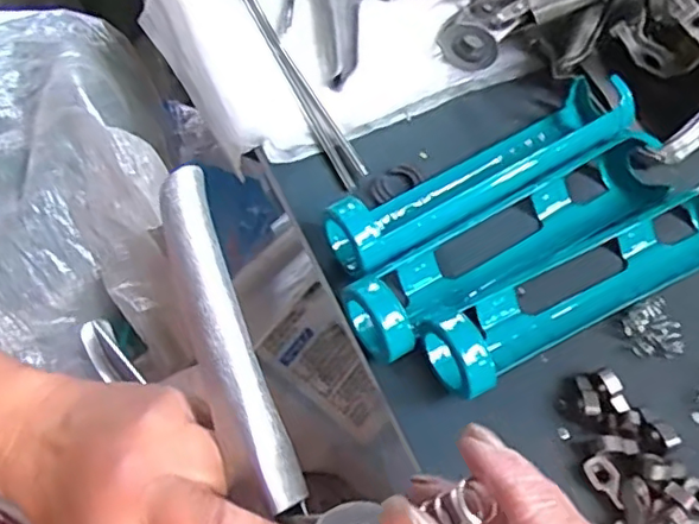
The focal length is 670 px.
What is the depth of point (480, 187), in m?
0.463
